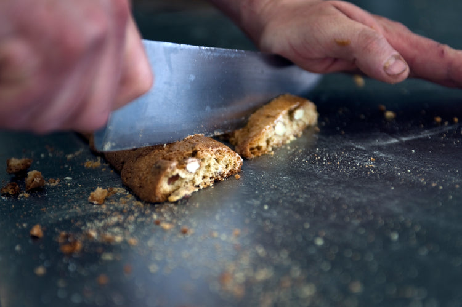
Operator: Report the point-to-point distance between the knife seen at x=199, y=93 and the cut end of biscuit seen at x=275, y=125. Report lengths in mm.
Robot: Approximately 62mm.
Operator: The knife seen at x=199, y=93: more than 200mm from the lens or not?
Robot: Yes.
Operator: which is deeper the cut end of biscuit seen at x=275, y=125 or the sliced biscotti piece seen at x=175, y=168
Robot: The farther one is the cut end of biscuit.
